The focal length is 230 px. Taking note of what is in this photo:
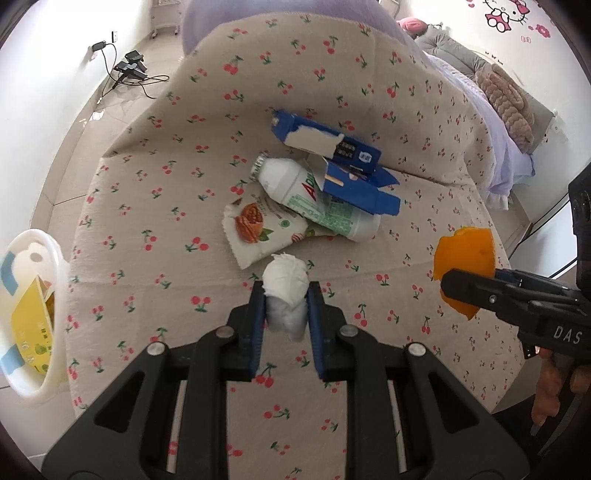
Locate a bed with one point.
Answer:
(495, 122)

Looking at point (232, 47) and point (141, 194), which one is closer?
point (232, 47)

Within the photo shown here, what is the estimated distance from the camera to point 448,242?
0.124m

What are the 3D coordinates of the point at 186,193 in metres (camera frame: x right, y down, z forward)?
(-0.088, -0.034, 0.186)

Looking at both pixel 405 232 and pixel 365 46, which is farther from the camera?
pixel 405 232

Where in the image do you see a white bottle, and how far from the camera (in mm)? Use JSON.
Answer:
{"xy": [296, 185], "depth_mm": 169}

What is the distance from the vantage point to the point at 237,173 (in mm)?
210

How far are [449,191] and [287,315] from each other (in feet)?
1.061

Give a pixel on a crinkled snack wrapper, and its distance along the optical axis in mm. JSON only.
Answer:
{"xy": [255, 229], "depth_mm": 173}

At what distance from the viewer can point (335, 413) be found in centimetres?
12.1

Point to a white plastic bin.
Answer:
[60, 308]

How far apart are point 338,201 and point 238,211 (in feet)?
0.268

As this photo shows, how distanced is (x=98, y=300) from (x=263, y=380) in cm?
13.4

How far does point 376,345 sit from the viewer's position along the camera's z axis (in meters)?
0.068

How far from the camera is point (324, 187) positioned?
0.152 m

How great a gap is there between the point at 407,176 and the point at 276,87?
197mm

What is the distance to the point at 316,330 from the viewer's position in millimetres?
82

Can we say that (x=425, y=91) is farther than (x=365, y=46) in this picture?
Yes

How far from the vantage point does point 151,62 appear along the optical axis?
103.2 cm

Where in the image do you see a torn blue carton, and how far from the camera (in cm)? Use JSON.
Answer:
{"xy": [332, 148], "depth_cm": 17.1}

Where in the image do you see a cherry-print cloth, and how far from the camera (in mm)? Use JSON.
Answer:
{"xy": [155, 155], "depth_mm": 198}

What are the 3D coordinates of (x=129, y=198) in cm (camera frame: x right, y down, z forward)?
(-14.1, -3.1, 16.9)

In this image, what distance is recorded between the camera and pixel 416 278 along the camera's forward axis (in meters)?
0.194
